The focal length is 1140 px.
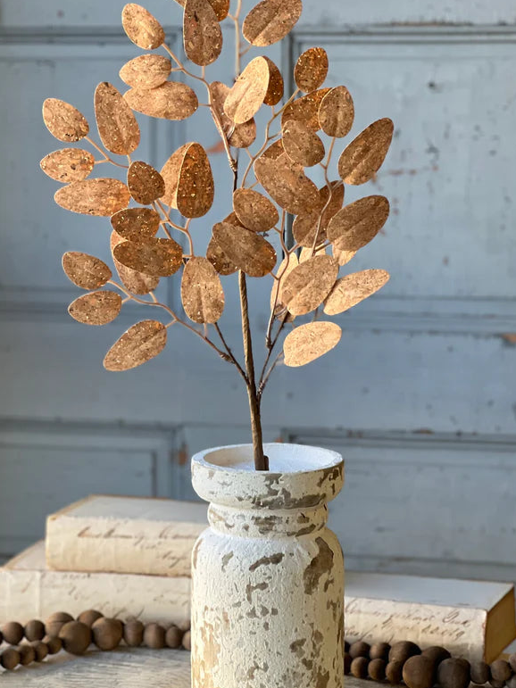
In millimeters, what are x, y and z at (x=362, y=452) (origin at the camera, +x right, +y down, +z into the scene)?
(173, 180, 1901)

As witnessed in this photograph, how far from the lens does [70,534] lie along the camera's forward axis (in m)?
1.07

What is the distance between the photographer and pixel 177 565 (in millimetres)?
1053

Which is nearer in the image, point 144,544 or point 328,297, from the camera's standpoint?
point 328,297

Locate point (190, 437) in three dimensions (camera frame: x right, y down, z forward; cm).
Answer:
(-11, 16, 195)

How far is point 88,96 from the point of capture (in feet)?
6.37

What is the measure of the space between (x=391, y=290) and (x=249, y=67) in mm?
1089

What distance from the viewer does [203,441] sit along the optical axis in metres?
1.94

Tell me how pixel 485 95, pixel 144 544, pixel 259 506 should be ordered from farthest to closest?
pixel 485 95 → pixel 144 544 → pixel 259 506

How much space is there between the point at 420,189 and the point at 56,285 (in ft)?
2.11

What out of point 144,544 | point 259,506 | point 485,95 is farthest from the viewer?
point 485,95

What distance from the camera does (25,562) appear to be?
111 cm

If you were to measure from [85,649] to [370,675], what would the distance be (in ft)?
0.83

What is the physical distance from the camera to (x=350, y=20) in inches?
72.7

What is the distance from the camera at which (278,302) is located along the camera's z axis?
2.81 feet

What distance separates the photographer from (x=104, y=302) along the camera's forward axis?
87 centimetres

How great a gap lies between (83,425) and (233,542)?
3.87 ft

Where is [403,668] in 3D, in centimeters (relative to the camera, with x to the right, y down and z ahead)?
(12, 26, 92)

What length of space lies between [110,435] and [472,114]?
0.81 m

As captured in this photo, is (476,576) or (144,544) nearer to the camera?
(144,544)

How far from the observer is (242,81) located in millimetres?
820

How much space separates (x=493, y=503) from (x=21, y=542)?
0.82 metres

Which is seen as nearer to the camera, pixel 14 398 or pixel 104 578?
pixel 104 578
